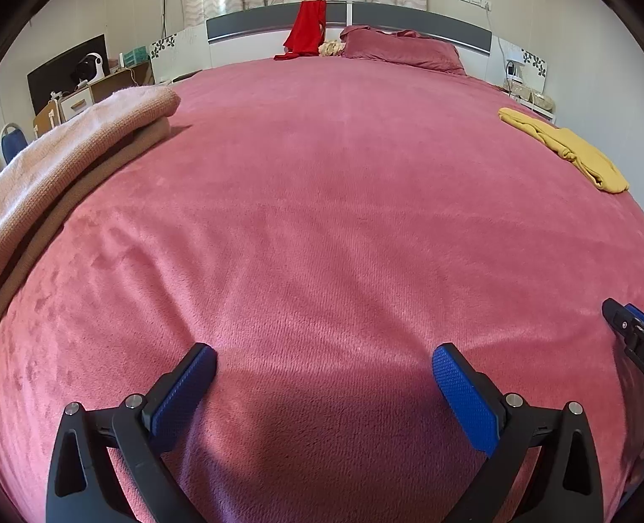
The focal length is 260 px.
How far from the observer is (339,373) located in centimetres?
10.6

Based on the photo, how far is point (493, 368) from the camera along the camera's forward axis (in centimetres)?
10.0

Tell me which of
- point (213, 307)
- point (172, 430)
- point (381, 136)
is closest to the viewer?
point (172, 430)

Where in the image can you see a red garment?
[305,29]

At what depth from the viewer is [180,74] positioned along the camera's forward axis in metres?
1.268

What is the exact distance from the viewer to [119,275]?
144 millimetres

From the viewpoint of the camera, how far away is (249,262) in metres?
0.148

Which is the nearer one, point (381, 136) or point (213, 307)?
point (213, 307)

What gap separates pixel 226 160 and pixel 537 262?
0.933 feet

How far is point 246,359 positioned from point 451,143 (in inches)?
11.94

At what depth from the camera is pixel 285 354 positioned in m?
0.111

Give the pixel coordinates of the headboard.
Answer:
(408,23)

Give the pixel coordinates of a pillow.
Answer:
[403,48]

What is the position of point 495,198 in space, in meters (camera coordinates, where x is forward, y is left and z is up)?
(0.191, -0.156, 0.058)

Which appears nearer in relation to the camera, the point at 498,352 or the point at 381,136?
the point at 498,352

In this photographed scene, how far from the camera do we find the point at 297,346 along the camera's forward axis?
0.114 m

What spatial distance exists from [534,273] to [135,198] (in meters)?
0.347

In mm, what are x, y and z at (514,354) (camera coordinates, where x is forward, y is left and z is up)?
(103, -102, -48)

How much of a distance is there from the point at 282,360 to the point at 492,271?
135 millimetres

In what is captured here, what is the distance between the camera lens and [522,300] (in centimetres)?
12.4
